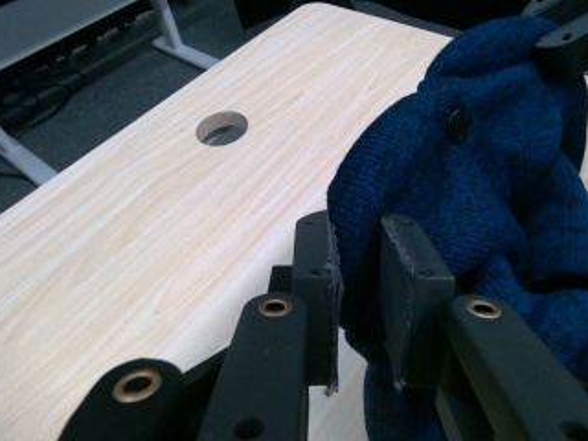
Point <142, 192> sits 34.5cm from the camera.
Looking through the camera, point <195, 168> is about 35.4cm away.
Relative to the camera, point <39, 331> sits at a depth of 27.8cm.
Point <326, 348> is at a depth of 7.7cm.
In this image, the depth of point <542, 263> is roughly 12.3cm.
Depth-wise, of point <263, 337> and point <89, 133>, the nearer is point <263, 337>.
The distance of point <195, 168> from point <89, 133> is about 148.3cm.
